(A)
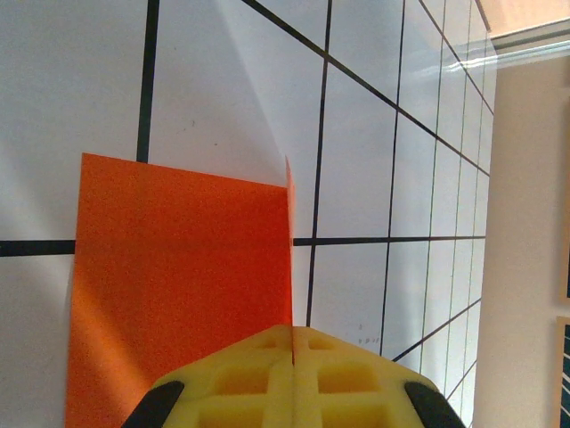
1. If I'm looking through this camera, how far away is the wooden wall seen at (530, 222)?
~574 millimeters
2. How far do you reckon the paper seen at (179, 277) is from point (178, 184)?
~33 millimeters
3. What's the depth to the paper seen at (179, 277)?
~125 millimeters
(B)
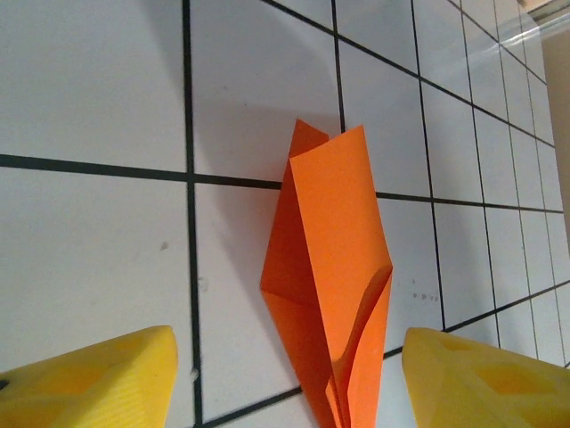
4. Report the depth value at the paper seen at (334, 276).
~170 millimeters
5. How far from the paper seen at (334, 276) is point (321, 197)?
~38 millimeters
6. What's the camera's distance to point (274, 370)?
~163 millimeters
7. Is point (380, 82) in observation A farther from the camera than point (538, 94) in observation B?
nope
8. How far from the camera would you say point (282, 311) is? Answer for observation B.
~167 millimeters
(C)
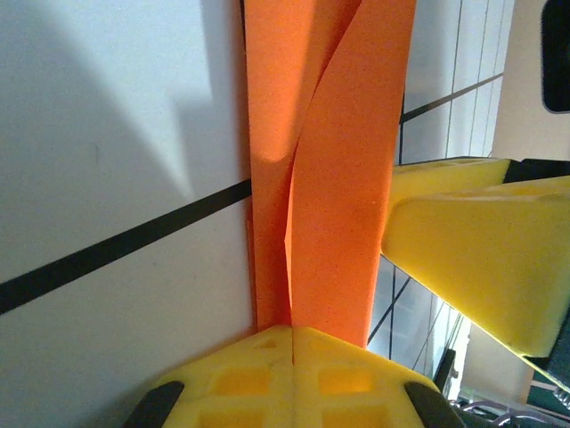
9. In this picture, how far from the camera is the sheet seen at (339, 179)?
~88 millimeters
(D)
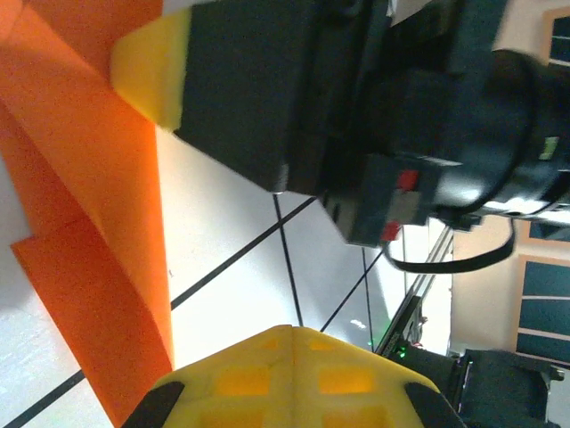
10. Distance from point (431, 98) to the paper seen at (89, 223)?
~111 millimeters
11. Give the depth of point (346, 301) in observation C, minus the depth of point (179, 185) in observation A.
-27 millimeters
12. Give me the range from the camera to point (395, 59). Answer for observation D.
~102 millimeters
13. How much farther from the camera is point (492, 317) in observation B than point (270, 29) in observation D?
227 millimeters
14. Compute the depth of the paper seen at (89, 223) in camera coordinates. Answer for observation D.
~119 millimeters
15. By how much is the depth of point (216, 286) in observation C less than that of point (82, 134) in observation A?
21 millimeters
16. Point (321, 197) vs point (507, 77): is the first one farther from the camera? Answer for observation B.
nope
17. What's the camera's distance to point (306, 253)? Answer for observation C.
~91 millimeters
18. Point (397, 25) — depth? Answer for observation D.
~102 millimeters
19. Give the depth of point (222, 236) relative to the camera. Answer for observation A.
~139 millimeters
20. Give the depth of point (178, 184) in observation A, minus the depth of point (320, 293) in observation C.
29 millimeters
